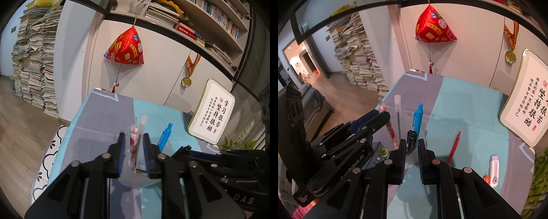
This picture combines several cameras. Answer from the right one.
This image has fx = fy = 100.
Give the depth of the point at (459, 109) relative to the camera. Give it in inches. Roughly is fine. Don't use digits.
eleven inches
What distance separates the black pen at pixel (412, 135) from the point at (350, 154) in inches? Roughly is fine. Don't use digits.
three inches
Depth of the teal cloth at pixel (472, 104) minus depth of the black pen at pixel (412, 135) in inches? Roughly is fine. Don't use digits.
six inches
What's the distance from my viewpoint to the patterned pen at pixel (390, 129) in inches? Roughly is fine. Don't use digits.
seven inches
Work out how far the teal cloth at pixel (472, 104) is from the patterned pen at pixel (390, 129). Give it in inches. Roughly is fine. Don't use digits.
ten inches
